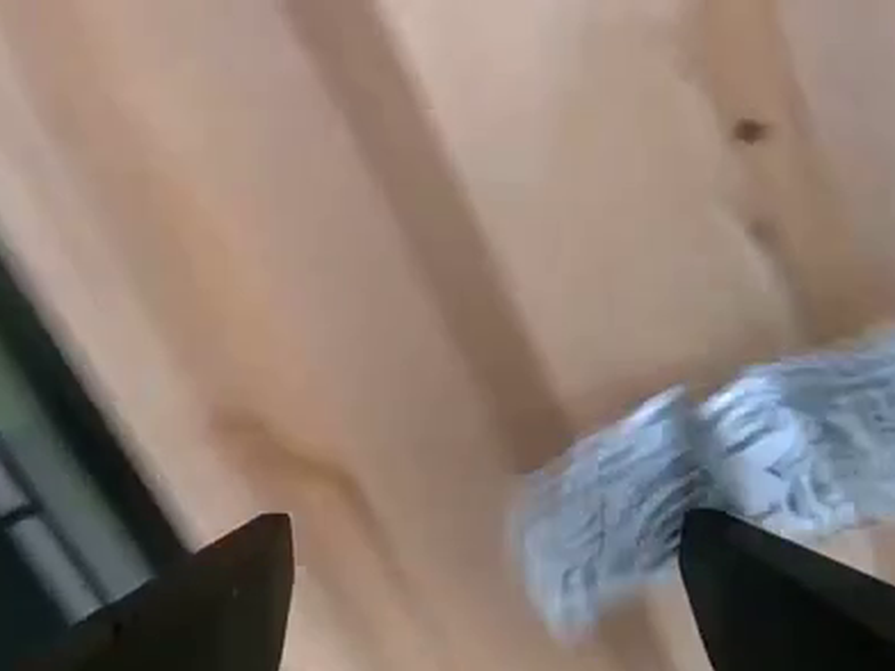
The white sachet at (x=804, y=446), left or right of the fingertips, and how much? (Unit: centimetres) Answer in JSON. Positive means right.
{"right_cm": 3.9}

